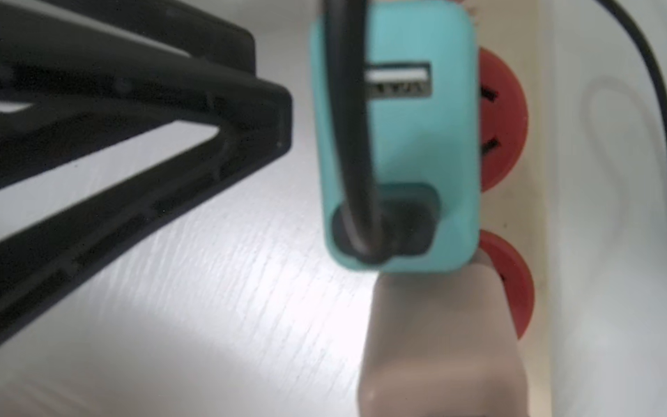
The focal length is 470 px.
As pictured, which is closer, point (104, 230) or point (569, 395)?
point (104, 230)

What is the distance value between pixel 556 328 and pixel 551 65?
0.270 ft

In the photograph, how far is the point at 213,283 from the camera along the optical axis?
180 mm

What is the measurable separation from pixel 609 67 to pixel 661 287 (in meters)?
0.071

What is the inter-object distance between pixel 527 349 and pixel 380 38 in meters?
0.095

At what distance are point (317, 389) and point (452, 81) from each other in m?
0.137

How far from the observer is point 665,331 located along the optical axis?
0.139 metres

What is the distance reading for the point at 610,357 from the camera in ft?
0.477

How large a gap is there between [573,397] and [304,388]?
9.7 centimetres

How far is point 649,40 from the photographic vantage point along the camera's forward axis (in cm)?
12.5

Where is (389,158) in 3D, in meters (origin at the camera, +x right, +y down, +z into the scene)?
(0.009, -0.007, 0.071)

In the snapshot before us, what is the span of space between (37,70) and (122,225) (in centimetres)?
3.0

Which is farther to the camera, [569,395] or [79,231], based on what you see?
[569,395]

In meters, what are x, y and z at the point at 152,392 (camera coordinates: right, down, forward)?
(-0.064, 0.064, 0.195)

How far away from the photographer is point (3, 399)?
0.212 meters

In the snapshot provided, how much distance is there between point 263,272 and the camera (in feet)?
0.571

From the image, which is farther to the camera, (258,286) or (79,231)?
(258,286)

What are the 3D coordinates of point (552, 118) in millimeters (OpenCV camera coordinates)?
(69, -27, 137)

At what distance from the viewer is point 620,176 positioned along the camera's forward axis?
0.440ft

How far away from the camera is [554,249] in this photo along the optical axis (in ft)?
0.473

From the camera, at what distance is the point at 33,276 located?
93 millimetres
